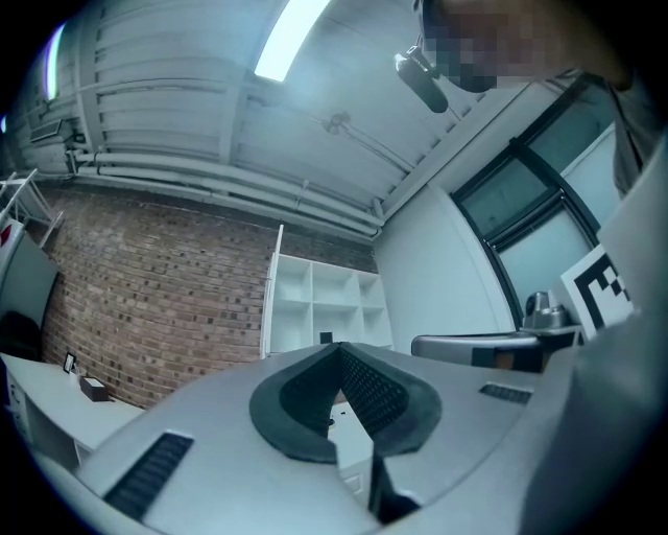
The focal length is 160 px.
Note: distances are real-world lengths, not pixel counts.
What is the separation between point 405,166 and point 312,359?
1996 millimetres

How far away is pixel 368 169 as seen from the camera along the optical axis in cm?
155.9

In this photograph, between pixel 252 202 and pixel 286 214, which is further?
pixel 286 214

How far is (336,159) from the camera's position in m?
1.44

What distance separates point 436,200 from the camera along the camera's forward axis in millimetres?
1370

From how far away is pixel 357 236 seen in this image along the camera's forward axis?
207.7cm

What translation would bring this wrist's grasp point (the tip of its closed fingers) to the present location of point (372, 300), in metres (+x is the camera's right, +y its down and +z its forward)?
(0.332, 0.278, 1.362)

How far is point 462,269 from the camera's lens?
108.0cm

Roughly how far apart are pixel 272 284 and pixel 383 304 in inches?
40.43

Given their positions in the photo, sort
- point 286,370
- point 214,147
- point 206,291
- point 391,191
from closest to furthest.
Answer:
point 286,370, point 206,291, point 214,147, point 391,191

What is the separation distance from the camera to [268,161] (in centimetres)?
137.1

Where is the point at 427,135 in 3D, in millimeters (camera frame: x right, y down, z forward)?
(910, -1312, 1180)

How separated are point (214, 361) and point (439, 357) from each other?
127.1cm

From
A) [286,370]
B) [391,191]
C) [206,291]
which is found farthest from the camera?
[391,191]

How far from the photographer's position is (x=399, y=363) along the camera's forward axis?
0.237 ft

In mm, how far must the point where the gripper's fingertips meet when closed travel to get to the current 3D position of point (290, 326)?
1123

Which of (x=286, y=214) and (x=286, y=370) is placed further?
(x=286, y=214)

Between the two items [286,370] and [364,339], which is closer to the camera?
[286,370]

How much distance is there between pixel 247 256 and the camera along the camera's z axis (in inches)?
50.03

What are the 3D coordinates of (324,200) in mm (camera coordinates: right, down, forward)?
(-118, -621, 1417)

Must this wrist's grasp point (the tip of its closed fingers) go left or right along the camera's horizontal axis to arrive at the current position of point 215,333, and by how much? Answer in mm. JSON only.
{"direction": "left", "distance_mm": 847}

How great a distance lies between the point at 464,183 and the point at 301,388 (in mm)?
2130

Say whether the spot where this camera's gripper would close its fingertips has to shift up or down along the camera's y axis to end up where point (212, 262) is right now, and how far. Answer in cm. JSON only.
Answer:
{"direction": "up", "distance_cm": 7.9}

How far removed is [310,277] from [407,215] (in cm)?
133.3

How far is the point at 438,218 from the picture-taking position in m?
1.34

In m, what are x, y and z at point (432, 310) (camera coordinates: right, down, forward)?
(0.855, 0.401, 1.252)

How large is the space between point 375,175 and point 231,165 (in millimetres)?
1513
